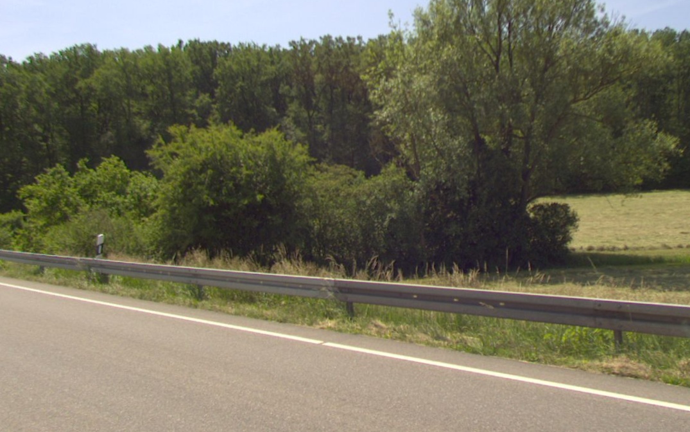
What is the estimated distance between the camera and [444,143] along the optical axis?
28.3 metres

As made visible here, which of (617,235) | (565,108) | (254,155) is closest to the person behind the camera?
(254,155)

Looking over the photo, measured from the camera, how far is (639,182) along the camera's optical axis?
30.9 metres

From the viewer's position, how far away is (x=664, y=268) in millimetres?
26132

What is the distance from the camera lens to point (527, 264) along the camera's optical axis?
96.1ft

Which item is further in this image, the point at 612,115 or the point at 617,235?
the point at 617,235

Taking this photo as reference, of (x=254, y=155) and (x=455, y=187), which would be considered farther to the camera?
(x=455, y=187)

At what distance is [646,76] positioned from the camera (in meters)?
25.4

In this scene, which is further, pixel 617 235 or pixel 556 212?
pixel 617 235

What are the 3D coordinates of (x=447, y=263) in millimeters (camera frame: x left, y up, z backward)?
(-4677, -2089, -29037)

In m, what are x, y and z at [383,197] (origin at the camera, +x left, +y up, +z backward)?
(-1.75, 0.80, -28.46)

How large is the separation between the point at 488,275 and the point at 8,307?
20.4 metres

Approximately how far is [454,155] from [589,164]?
6.57 meters

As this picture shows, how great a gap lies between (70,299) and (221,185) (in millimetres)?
13776

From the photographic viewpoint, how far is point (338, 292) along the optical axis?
941 cm

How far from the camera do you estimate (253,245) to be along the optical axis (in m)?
27.6

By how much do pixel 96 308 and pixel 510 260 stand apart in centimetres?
2144

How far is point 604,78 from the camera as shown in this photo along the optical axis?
25.8 m

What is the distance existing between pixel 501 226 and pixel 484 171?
2.56 metres

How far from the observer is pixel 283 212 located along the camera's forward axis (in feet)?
89.5

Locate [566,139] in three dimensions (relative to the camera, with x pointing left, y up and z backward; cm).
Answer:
(-1073, 361, -3044)

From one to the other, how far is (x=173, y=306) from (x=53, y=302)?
2770 millimetres

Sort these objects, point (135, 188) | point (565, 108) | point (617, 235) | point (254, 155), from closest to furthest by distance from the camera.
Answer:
point (254, 155) < point (565, 108) < point (135, 188) < point (617, 235)
